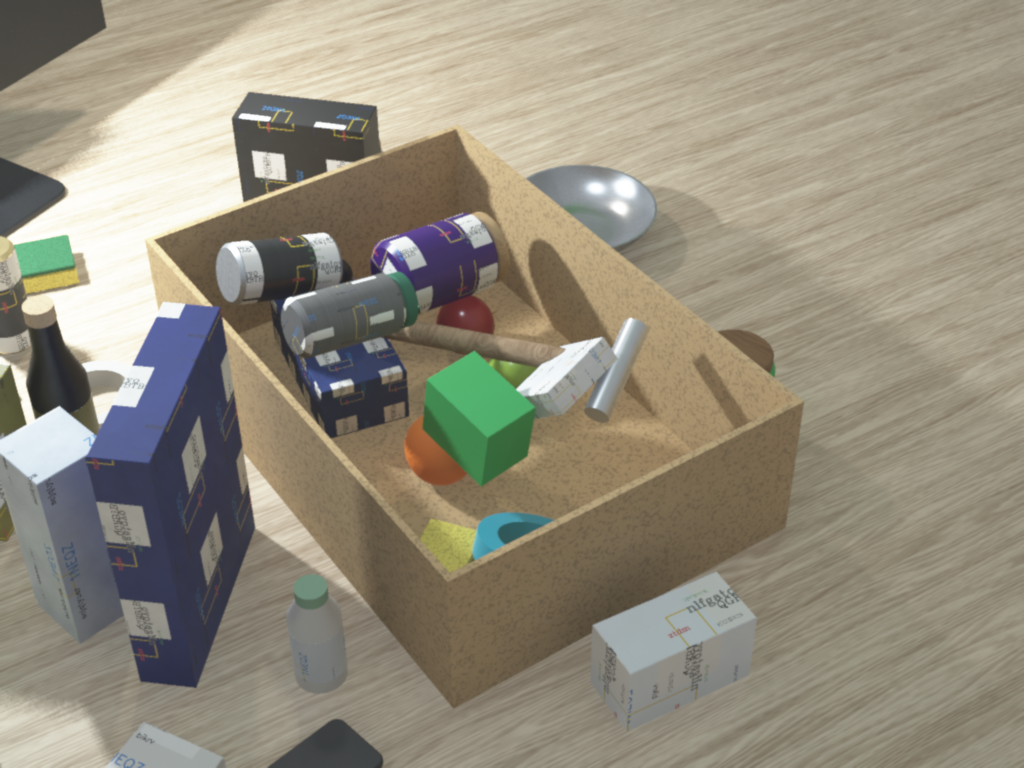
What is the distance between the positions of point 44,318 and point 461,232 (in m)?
0.462

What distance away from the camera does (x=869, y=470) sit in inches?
67.17

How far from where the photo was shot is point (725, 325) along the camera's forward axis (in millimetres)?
1892

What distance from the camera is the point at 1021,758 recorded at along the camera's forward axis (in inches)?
56.26

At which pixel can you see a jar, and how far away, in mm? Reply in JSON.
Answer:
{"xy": [446, 258], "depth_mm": 1753}

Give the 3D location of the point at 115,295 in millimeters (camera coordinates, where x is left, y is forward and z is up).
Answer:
(474, 1943, 106)

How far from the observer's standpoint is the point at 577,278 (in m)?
1.794

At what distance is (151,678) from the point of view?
58.81 inches

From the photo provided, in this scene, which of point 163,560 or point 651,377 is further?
point 651,377

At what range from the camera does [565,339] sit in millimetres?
1870

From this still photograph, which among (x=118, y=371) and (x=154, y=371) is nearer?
(x=154, y=371)

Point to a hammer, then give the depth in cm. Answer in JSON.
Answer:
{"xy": [537, 355], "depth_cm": 165.1}

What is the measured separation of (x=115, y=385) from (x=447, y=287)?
1.284 ft

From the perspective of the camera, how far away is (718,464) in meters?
1.507

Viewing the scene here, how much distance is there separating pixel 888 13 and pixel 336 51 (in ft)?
2.736

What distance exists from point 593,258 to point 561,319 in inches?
5.24

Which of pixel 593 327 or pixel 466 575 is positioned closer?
pixel 466 575

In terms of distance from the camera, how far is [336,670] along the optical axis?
4.847 feet

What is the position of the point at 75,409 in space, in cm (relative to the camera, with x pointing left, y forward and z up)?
(43.3, 161.2, -2.5)
